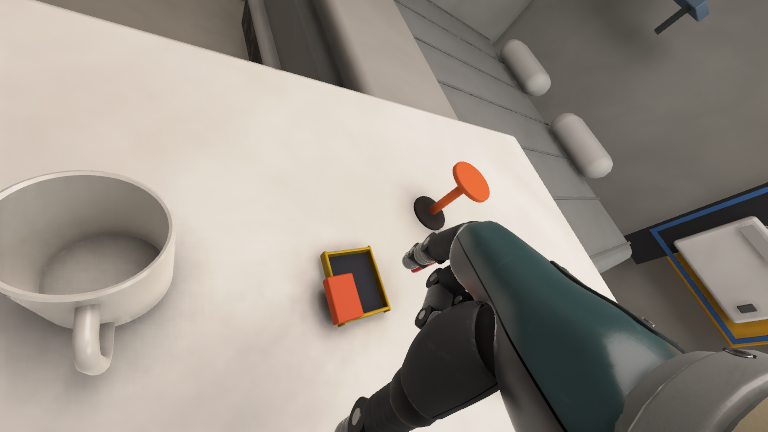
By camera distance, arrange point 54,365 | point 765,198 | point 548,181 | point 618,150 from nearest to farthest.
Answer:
point 54,365 → point 548,181 → point 765,198 → point 618,150

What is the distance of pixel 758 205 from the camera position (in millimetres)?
1485

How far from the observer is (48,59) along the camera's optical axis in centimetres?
29.9

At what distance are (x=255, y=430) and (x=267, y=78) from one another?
1.578 feet

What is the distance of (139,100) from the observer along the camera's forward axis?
331 millimetres

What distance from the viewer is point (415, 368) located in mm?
100

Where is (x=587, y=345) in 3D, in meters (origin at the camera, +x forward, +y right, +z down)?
(0.063, 0.046, 0.029)

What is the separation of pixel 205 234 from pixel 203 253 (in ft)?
0.072

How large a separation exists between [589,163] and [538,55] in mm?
1490

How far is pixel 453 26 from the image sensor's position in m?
1.787

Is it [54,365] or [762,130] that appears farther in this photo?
[762,130]

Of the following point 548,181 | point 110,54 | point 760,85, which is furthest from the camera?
point 760,85

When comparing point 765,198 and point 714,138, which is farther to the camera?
point 714,138

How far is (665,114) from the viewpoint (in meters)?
1.901

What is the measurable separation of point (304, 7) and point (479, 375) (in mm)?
1403

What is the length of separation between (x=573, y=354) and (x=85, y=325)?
0.240 meters

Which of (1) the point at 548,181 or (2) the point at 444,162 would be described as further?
(1) the point at 548,181

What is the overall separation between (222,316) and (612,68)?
2.912m

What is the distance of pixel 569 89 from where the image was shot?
234.2cm

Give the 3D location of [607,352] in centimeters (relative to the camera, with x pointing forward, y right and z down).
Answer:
(6.0, 4.9, 3.0)

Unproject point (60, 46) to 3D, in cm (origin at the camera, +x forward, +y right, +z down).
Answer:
(31.2, -36.3, -19.0)

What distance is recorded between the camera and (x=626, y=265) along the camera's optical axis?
2091 millimetres

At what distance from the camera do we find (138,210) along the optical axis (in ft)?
0.739
